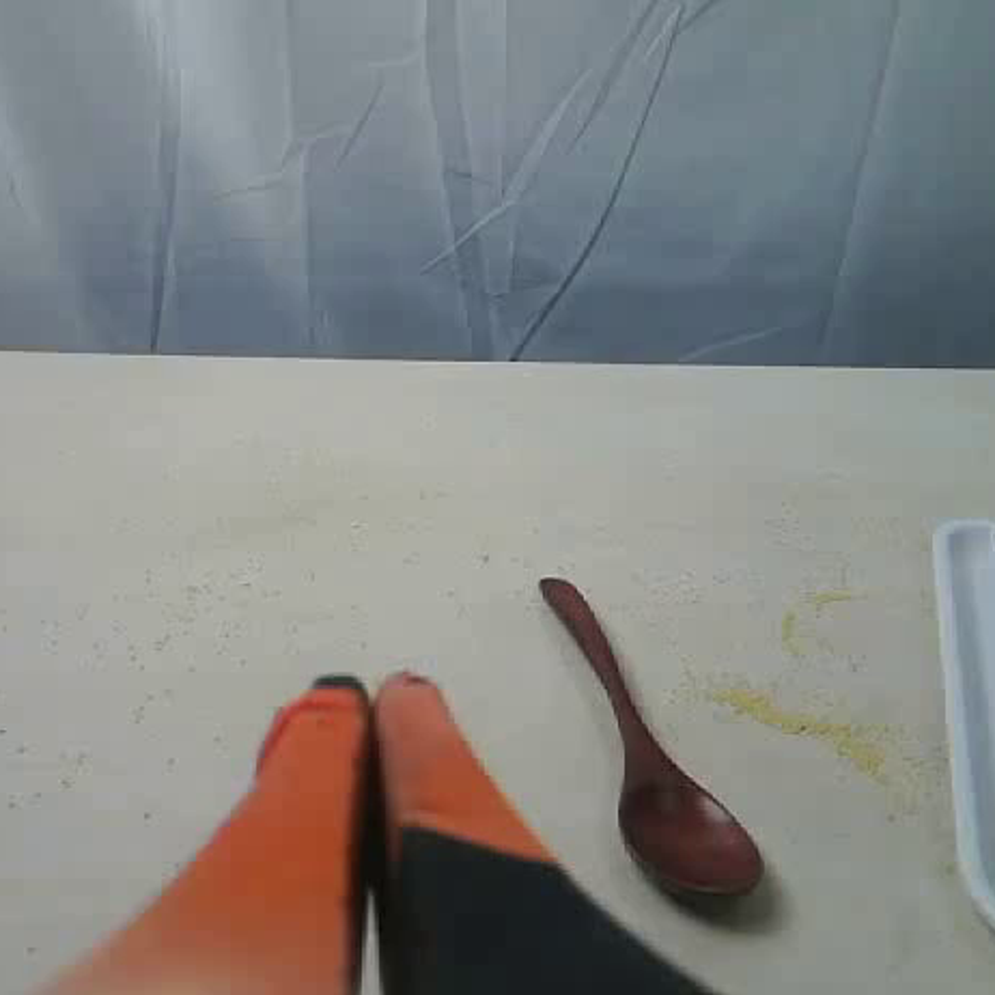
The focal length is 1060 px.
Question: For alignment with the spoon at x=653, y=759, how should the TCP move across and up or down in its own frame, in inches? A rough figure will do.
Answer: right by 4, down by 6

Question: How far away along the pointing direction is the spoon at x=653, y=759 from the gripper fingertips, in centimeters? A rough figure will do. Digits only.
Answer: 21

